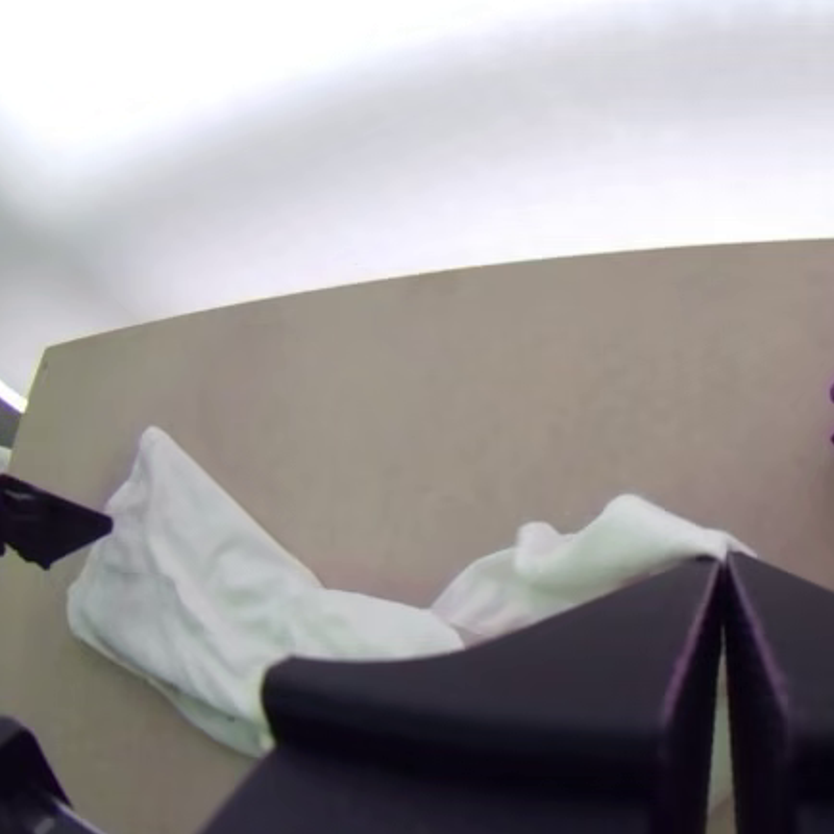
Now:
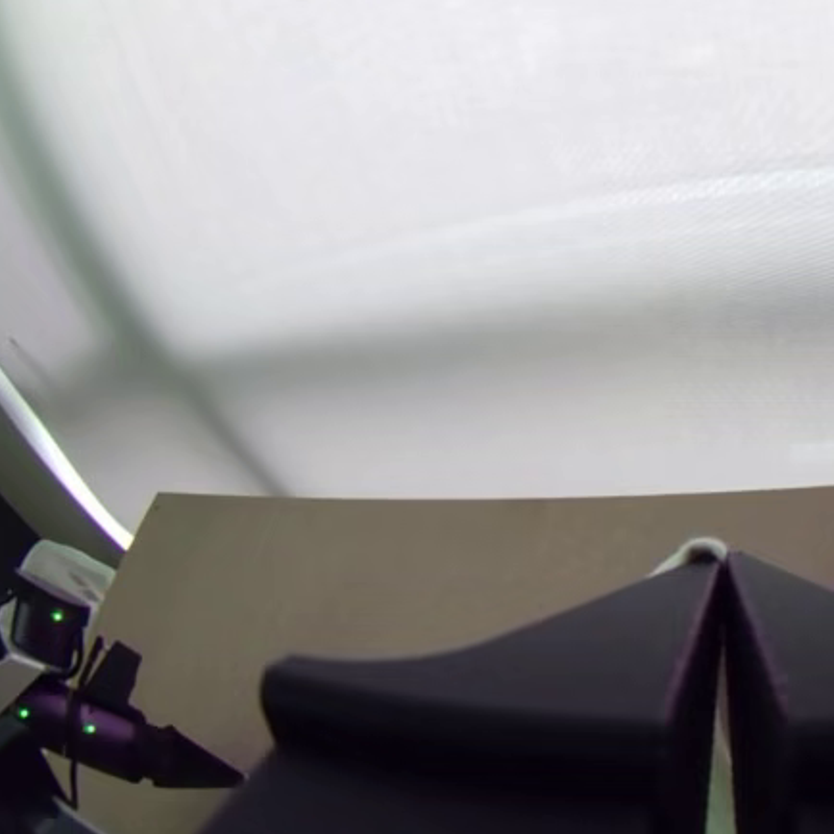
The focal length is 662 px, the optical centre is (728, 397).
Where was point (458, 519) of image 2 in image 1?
[355, 310]
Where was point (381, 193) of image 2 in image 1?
out of view
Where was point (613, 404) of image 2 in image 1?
[541, 147]
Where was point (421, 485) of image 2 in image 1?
[318, 277]
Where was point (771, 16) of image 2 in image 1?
out of view
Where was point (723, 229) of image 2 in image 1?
out of view
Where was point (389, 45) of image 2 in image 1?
out of view
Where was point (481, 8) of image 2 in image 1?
out of view
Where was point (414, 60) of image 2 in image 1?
out of view
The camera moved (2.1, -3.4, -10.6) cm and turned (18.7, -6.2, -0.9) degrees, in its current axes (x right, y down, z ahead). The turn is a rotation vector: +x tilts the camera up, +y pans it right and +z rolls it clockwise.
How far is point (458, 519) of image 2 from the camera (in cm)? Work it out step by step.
Match in image 1: (355, 310)
Lens distortion: too large to triangulate
Estimated depth: about 54.3 cm
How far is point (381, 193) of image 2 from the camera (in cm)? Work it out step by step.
Match in image 1: out of view, so can't triangulate
Estimated depth: about 42.3 cm
